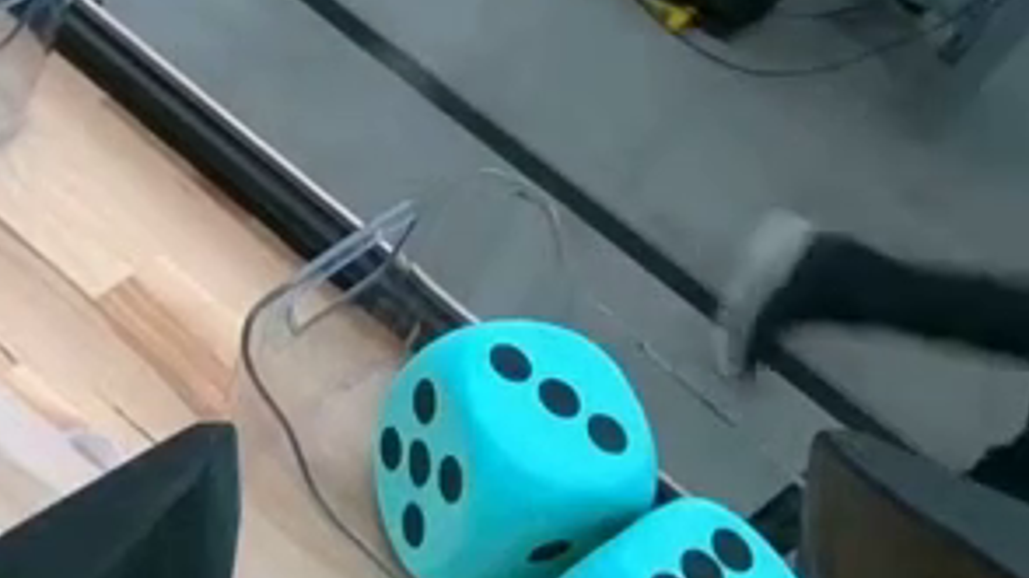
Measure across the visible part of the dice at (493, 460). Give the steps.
Real span ≈ 10.6 cm
Edges: (391, 536), (616, 369)
Span in the image = sqrt((616 - 391)^2 + (536 - 369)^2) = 280 px
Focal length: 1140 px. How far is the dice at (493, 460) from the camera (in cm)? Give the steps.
Depth = focal length * real span / span in the image = 1140 * 10.6 / 280 = 43.2 cm
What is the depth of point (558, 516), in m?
0.39
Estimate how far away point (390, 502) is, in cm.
43.8
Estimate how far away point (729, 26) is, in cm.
289.6
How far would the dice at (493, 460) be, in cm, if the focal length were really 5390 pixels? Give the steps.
Depth = focal length * real span / span in the image = 5390 * 10.6 / 280 = 204.1 cm
